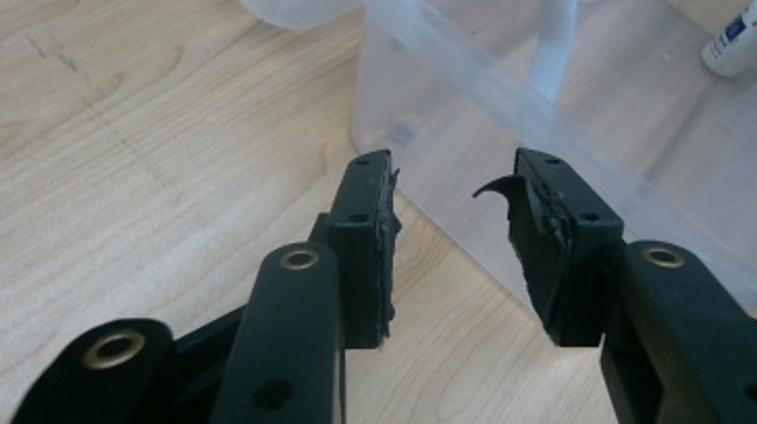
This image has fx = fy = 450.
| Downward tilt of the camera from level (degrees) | 62 |
